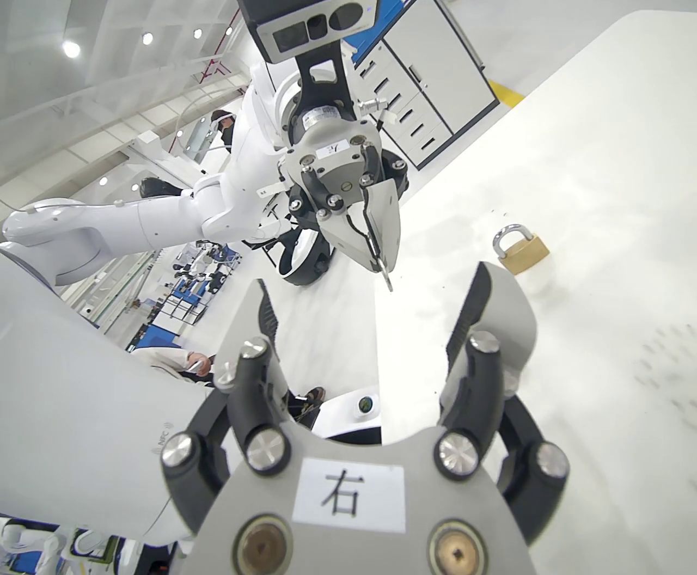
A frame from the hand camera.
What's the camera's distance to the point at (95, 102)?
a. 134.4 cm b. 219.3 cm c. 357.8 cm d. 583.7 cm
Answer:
c
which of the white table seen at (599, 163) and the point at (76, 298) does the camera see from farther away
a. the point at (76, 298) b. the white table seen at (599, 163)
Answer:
a
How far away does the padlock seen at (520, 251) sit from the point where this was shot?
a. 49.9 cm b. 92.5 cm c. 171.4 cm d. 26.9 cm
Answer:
d
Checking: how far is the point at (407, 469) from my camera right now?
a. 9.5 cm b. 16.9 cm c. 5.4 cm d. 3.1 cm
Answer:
c
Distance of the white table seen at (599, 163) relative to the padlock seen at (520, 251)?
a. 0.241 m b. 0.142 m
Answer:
b
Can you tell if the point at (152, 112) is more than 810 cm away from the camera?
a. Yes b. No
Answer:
b
